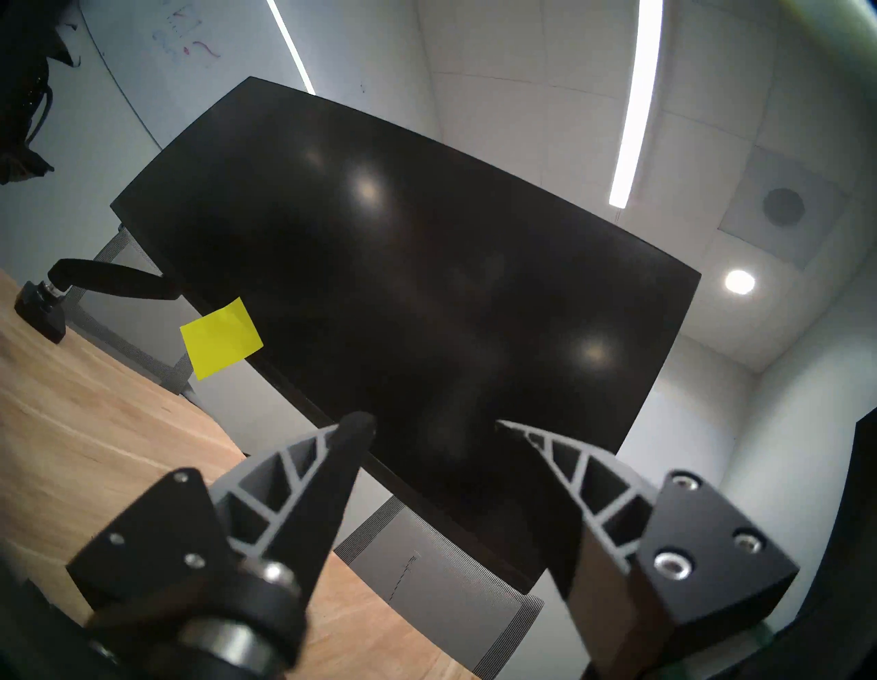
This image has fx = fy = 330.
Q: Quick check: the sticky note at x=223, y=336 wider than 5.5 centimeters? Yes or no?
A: yes
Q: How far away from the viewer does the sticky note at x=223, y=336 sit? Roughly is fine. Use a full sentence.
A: The distance between the lens and the sticky note at x=223, y=336 is 14 inches.
